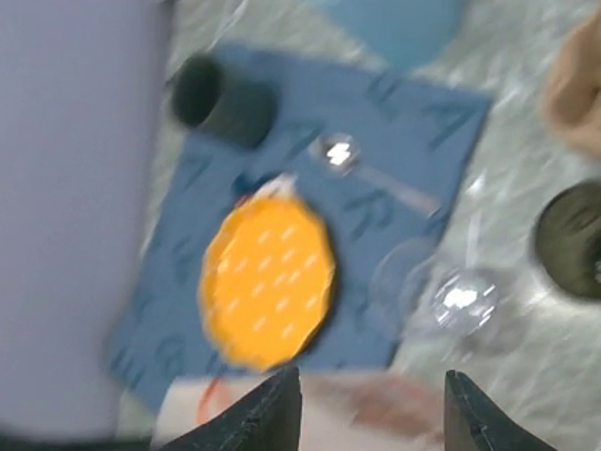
the dark cup @ <217, 101> longest visible dimension (mm):
121
required jaw opening for the dark cup @ <217, 101> (mm):
77
3D dist the orange plate @ <269, 262> to the dark cup @ <217, 101> (mm):
182
